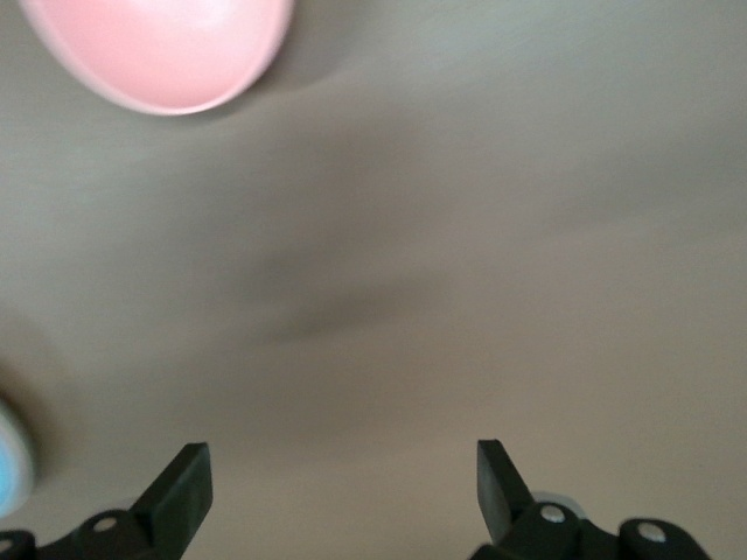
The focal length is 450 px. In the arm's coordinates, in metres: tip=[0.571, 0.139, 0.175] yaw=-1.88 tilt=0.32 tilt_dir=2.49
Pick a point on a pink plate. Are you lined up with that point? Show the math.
Pink plate: at (161, 57)
Spot straight below the gripper: (386, 262)
Error right in the picture: about -0.134 m
Error up in the picture: about 0.135 m
Picture right, in the arm's axes = (cos(yaw), sin(yaw)) = (cos(-1.88), sin(-1.88)) = (-0.304, -0.953)
Picture up, in the arm's axes = (-sin(yaw), cos(yaw)) = (0.953, -0.304)
Move = error right * picture right + error up * picture up = -0.134 * (-0.304, -0.953) + 0.135 * (0.953, -0.304) = (0.169, 0.087) m
Goal = tip + move = (0.571, 0.139) + (0.169, 0.087) = (0.740, 0.226) m
Distance to move = sqrt(0.169^2 + 0.087^2) = 0.190 m
Lined up (within 0.02 m)? 0.190 >= 0.02, so no
